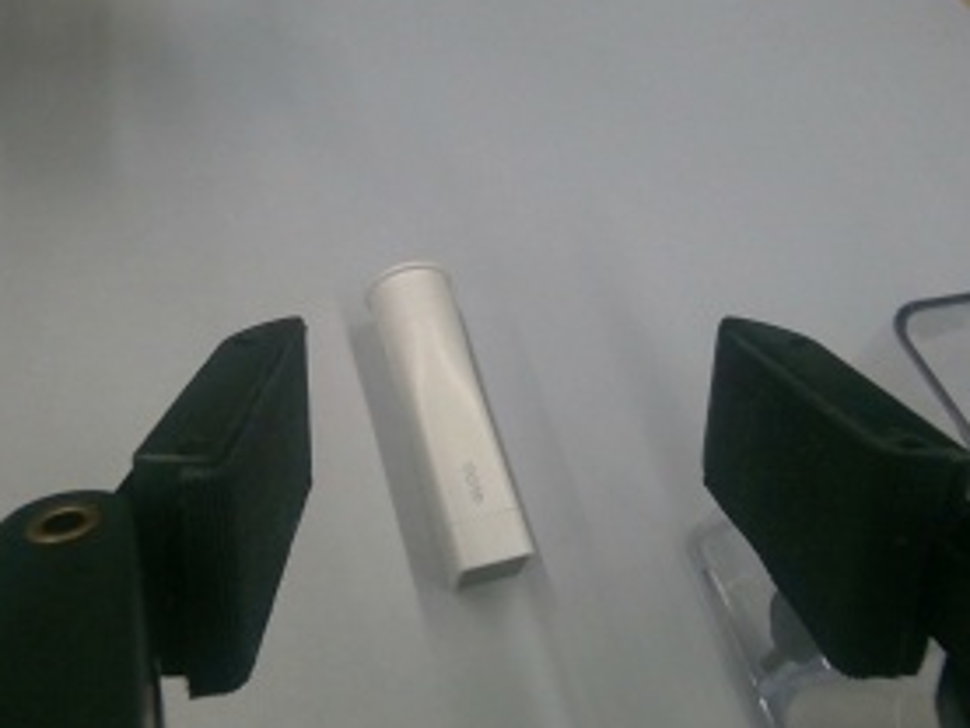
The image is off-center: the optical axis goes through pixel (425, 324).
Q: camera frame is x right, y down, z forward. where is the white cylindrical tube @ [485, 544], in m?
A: [0.014, 0.052, 0.181]
